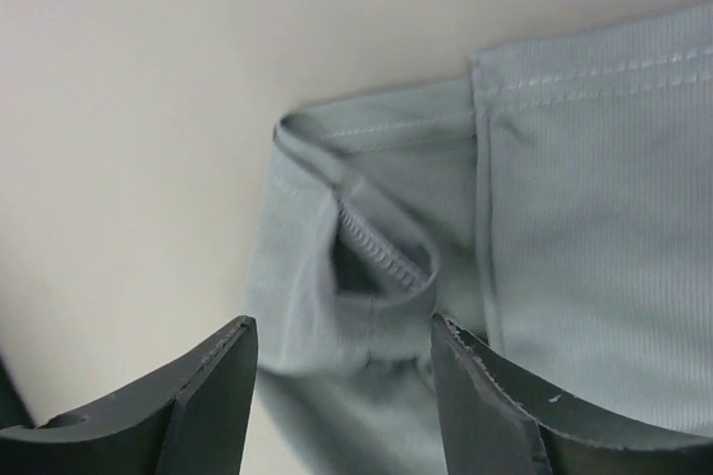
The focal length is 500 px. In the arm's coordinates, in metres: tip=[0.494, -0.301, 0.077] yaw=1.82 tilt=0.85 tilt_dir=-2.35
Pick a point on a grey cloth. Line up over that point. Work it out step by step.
Grey cloth: pixel (543, 198)
Going straight down, the gripper lands at: (396, 299)
Offset right in the image ≈ 0.048 m
Offset up in the image ≈ 0.037 m
Image right, in the arm's axes = (cos(yaw), sin(yaw)) = (cos(1.82), sin(1.82)) = (-0.247, 0.969)
Image up, in the arm's axes = (-sin(yaw), cos(yaw)) = (-0.969, -0.247)
Move = offset right * image right + offset up * image up = 0.048 * (-0.247, 0.969) + 0.037 * (-0.969, -0.247) = (-0.048, 0.037) m
Target = tip + move = (0.494, -0.301) + (-0.048, 0.037) = (0.446, -0.264) m
Length of the move = sqrt((-0.048)^2 + 0.037^2) = 0.061 m
Lined up to begin with (within 0.02 m)? 0.061 >= 0.02, so no
